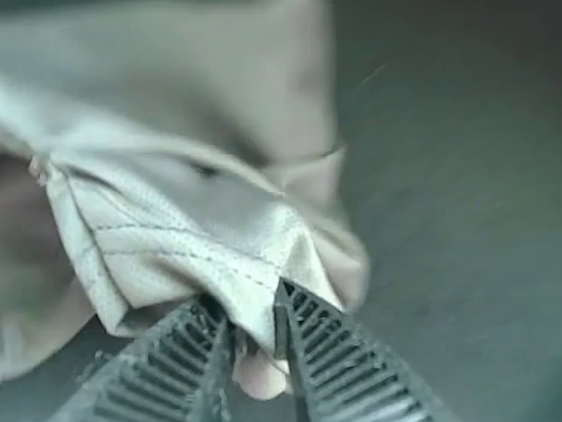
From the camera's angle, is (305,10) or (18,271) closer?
(18,271)

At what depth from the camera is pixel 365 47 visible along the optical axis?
25.8 centimetres

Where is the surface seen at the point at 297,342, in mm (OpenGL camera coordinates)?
(3, -21, -86)

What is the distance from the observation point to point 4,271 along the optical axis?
18.6 centimetres

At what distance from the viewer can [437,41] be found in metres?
0.261

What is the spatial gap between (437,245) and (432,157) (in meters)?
0.043

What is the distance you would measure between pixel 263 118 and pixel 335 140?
6.7cm

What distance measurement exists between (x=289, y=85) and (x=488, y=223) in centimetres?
13.0

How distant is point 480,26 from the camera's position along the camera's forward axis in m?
0.263

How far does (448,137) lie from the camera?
0.261m

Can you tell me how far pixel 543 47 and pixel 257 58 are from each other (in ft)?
0.525

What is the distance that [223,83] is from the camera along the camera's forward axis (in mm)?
189

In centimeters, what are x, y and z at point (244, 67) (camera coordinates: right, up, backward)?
(-1.3, 5.1, -19.0)

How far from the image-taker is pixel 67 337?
0.187 m

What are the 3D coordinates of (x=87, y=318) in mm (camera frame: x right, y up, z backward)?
(-67, -37, -187)

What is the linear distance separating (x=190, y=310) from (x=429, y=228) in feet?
0.614

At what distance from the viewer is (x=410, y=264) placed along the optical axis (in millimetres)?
258

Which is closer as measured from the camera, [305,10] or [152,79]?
[152,79]

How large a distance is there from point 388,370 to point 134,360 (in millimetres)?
37

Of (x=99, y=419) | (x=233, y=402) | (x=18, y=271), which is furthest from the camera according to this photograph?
(x=233, y=402)

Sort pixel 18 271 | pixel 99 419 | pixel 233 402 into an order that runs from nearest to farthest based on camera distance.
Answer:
pixel 99 419, pixel 18 271, pixel 233 402

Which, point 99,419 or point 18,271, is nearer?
point 99,419

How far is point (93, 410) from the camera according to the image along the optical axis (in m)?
0.071
